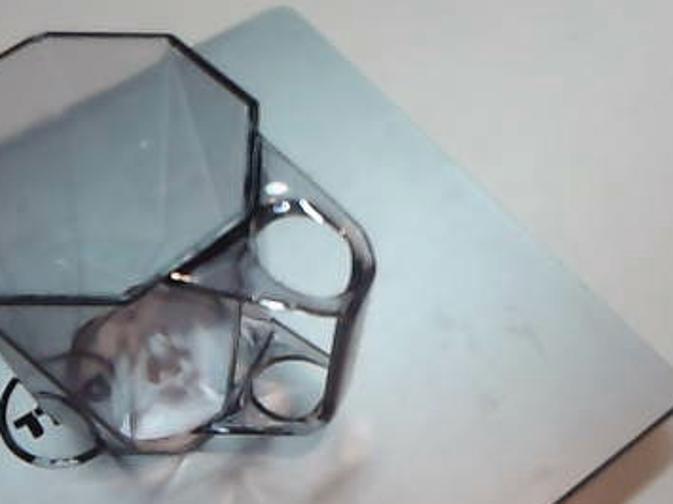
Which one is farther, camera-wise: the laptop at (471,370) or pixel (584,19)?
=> pixel (584,19)
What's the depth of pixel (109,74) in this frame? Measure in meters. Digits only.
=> 0.21
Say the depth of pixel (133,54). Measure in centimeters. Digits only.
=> 21
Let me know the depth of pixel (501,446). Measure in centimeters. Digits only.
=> 26
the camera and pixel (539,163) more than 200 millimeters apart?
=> Yes.
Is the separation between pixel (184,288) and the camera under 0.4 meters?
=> Yes.
